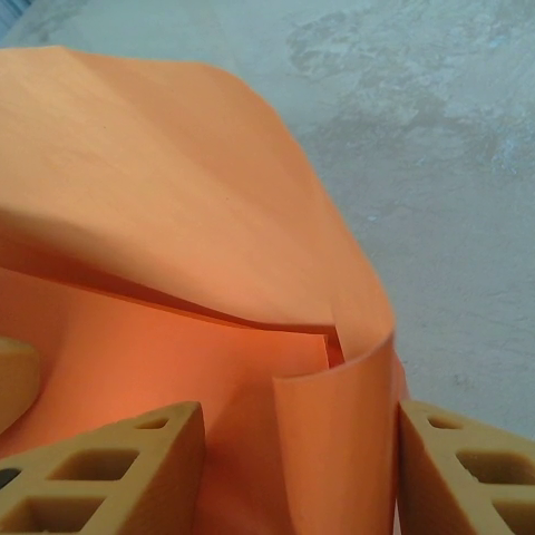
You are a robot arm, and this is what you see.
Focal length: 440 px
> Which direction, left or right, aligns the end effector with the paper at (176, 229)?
left
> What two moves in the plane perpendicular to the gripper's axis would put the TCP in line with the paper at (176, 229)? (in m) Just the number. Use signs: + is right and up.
(-0.027, 0.036)
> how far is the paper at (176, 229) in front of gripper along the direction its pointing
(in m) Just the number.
0.021
